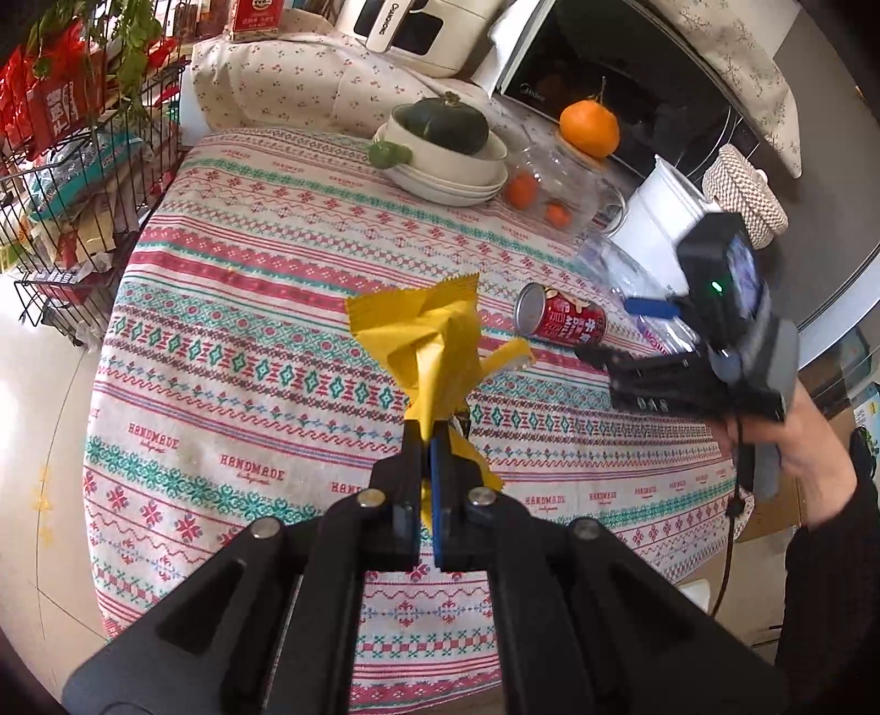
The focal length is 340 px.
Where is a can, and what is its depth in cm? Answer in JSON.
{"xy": [548, 314], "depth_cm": 28.0}
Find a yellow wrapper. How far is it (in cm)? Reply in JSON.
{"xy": [423, 334], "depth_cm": 11.1}
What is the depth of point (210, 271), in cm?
22.8
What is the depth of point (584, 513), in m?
0.241
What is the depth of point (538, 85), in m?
0.346
